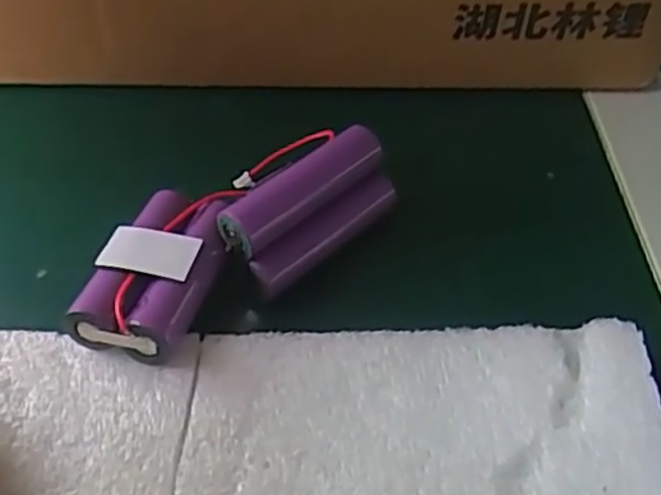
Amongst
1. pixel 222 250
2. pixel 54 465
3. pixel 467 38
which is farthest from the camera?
pixel 467 38

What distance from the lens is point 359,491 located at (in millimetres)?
216

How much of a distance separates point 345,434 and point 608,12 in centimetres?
20.8

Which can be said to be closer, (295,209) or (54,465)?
(54,465)

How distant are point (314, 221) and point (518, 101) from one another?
0.435ft

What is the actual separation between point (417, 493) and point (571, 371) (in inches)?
2.49

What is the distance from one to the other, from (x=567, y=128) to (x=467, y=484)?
0.599 ft

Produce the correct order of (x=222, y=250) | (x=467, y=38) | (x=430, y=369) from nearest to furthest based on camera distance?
(x=430, y=369) → (x=222, y=250) → (x=467, y=38)

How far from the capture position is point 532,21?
317 mm

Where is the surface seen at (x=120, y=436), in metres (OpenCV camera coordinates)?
(-0.061, 0.055, 0.223)

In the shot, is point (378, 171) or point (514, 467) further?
point (378, 171)

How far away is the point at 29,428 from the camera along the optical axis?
222 millimetres

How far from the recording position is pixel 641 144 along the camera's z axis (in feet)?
1.090

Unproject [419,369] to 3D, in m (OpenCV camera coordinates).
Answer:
(0.028, 0.038, 0.240)

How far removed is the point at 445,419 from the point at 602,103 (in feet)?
0.629

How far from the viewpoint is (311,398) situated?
23.3cm

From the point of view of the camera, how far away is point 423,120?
0.333m

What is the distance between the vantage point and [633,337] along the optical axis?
24.0 centimetres

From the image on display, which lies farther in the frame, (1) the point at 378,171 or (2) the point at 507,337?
(1) the point at 378,171

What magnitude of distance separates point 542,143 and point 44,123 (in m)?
0.218

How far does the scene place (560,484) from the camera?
217mm

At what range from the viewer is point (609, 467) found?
0.219m

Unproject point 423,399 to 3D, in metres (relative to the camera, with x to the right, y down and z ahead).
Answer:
(0.028, 0.046, 0.233)
